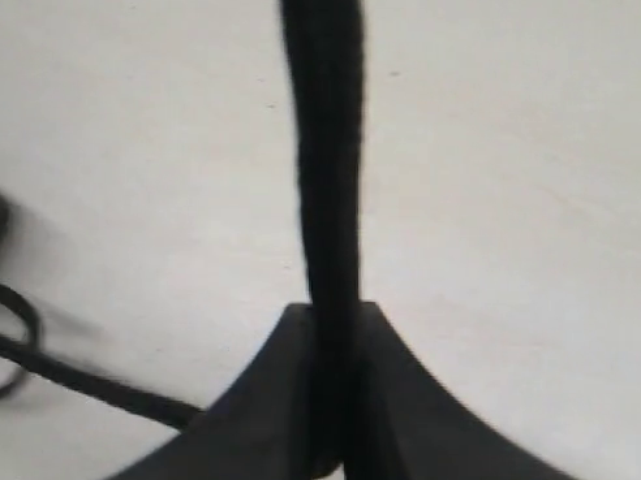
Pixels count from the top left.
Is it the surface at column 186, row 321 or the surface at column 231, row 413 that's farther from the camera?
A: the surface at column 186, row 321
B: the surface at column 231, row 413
A
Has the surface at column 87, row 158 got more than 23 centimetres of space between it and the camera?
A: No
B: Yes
B
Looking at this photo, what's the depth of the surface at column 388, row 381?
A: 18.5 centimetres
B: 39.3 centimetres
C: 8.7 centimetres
C
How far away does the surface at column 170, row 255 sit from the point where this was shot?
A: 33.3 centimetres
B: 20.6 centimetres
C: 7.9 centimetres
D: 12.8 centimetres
A
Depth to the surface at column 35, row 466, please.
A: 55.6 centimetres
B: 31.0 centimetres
B
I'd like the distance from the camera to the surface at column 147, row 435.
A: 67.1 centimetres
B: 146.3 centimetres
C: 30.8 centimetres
C
